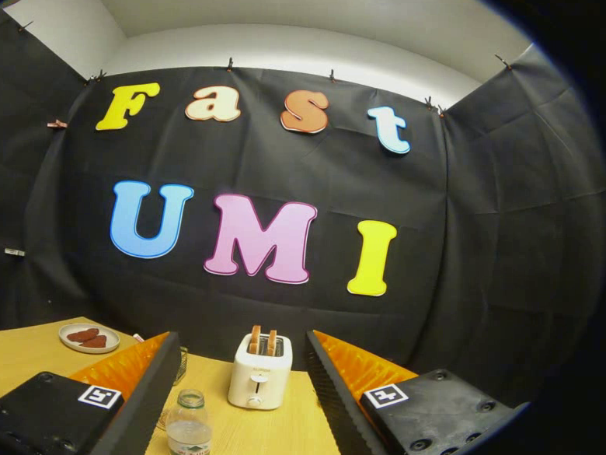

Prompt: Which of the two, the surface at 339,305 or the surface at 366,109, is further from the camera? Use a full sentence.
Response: Measured from the camera, the farther of the surface at 339,305 and the surface at 366,109 is the surface at 366,109.

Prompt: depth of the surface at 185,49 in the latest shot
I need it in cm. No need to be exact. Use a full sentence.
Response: From where the picture was taken, the surface at 185,49 in the latest shot is about 101 centimetres away.

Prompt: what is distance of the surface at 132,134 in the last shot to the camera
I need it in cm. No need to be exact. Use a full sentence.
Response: Seen from the camera, the surface at 132,134 in the last shot lies at a depth of 81 centimetres.

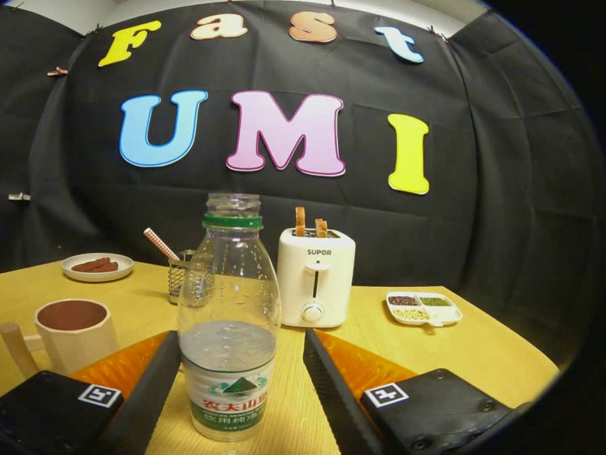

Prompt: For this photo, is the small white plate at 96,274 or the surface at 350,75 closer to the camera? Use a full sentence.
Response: Of the surface at 350,75 and the small white plate at 96,274, the one nearer the lens is the small white plate at 96,274.

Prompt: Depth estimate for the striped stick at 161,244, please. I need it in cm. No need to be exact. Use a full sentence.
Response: Measured from the camera, the striped stick at 161,244 is 39 centimetres away.

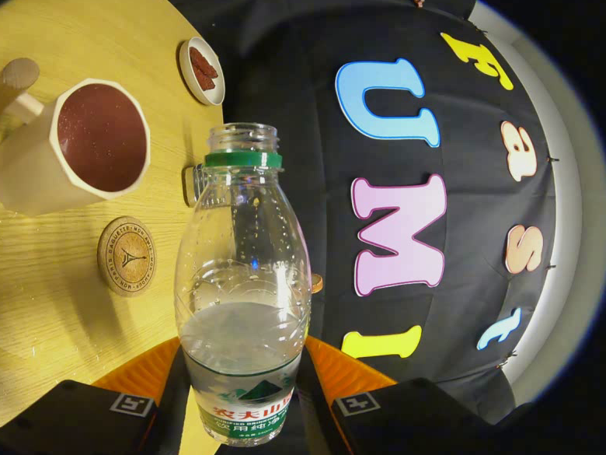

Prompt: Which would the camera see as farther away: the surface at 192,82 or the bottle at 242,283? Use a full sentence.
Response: Looking at the surface at 192,82 and the bottle at 242,283, the one further back is the surface at 192,82.

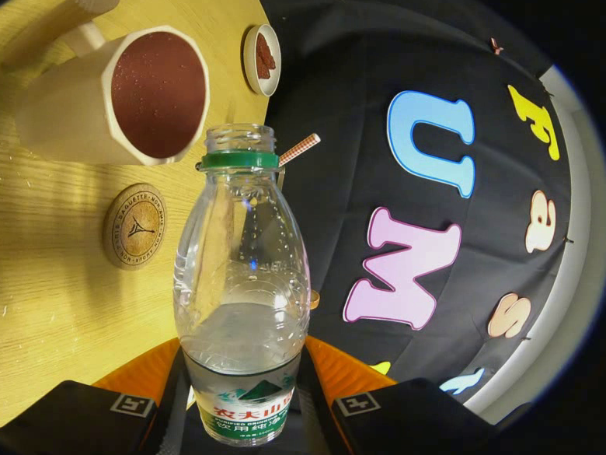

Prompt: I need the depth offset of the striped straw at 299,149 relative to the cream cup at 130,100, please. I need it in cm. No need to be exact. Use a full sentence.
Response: Seen from the camera, the striped straw at 299,149 lies further off than the cream cup at 130,100 by about 22 centimetres.

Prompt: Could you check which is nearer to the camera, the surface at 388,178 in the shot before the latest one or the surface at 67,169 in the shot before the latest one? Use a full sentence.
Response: Depth-wise, of the surface at 388,178 in the shot before the latest one and the surface at 67,169 in the shot before the latest one, the nearer is the surface at 67,169 in the shot before the latest one.

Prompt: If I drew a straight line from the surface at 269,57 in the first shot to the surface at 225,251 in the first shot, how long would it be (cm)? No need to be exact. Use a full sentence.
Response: As the crow flies, the surface at 269,57 in the first shot to the surface at 225,251 in the first shot is 114 centimetres.

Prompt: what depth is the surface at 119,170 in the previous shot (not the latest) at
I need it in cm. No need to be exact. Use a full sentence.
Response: Along the camera's viewing axis, the surface at 119,170 in the previous shot (not the latest) is 12 centimetres out.

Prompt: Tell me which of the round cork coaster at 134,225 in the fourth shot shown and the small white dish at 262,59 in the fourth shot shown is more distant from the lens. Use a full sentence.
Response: Looking at the round cork coaster at 134,225 in the fourth shot shown and the small white dish at 262,59 in the fourth shot shown, the one further back is the small white dish.

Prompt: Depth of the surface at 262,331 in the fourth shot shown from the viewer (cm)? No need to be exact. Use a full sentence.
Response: The surface at 262,331 in the fourth shot shown appears at a camera distance of 9 centimetres.

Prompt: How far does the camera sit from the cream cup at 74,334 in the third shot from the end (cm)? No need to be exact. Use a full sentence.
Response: Relative to the camera, the cream cup at 74,334 in the third shot from the end sits at a depth of 12 centimetres.

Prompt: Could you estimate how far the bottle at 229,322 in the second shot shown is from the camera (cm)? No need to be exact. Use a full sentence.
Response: Looking through the camera, the bottle at 229,322 in the second shot shown is about 12 centimetres away.

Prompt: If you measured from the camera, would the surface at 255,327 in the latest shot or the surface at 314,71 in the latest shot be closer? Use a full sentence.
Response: Of the surface at 314,71 in the latest shot and the surface at 255,327 in the latest shot, the one nearer the lens is the surface at 255,327 in the latest shot.

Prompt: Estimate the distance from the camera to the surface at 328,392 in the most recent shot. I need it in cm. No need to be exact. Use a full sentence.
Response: The surface at 328,392 in the most recent shot is at a depth of 8 centimetres.

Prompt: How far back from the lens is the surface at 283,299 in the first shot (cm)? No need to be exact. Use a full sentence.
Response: The distance from the camera to the surface at 283,299 in the first shot is 77 centimetres.

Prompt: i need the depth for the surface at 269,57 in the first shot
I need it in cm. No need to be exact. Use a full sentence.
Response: The range from the camera to the surface at 269,57 in the first shot is 104 centimetres.

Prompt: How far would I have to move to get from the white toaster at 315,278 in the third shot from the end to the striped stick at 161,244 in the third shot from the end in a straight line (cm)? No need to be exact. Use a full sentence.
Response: The real-world distance between the white toaster at 315,278 in the third shot from the end and the striped stick at 161,244 in the third shot from the end is approximately 27 centimetres.

